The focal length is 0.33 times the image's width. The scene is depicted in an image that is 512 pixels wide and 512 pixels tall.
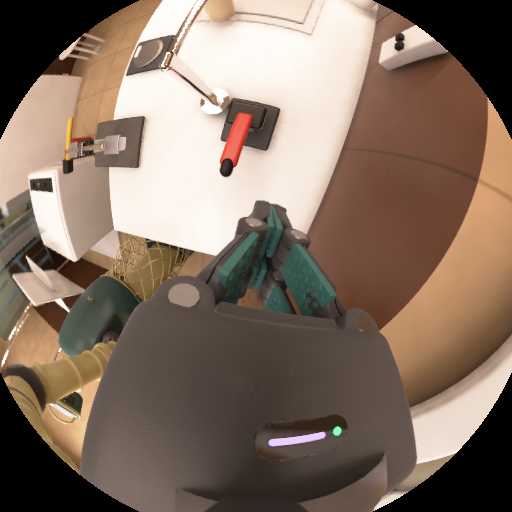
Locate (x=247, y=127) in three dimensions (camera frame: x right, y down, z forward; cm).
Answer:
(-1.4, -21.7, 22.8)

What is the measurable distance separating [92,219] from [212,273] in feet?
4.39

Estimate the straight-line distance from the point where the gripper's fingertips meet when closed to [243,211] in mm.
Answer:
349

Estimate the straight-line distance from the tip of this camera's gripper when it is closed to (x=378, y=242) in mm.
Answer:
188

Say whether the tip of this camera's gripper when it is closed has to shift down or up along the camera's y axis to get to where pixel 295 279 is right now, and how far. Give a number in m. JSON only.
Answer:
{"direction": "down", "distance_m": 0.024}

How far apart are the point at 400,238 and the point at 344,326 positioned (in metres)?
0.20

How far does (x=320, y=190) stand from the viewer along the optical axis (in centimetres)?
41.1

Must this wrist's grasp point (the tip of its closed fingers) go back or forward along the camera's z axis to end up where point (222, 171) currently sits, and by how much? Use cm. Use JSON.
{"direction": "forward", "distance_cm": 10.5}

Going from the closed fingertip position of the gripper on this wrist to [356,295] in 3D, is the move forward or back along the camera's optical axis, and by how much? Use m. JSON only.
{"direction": "forward", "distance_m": 0.097}

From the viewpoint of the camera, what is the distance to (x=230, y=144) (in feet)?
0.75

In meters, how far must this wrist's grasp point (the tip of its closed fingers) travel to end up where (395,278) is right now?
0.17

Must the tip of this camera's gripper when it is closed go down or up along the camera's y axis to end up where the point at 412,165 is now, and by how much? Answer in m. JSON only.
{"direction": "up", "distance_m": 0.110}

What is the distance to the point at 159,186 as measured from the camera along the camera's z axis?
1.347 feet

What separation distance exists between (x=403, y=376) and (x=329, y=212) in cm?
36.1

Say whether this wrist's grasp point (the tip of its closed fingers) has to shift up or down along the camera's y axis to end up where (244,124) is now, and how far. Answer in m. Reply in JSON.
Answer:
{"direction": "up", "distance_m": 0.209}

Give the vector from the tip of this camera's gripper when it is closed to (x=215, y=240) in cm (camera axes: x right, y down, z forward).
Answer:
(-13.0, -3.5, 38.4)

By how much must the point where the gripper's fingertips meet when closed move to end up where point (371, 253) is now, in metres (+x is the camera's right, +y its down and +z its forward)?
(0.168, 0.009, 0.085)

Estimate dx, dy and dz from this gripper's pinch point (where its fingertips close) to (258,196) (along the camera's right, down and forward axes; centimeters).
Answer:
(0.2, -14.5, 30.3)

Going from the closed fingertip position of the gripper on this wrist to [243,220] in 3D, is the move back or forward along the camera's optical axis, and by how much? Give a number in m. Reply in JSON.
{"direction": "back", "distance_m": 0.045}

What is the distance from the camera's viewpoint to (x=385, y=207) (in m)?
0.19
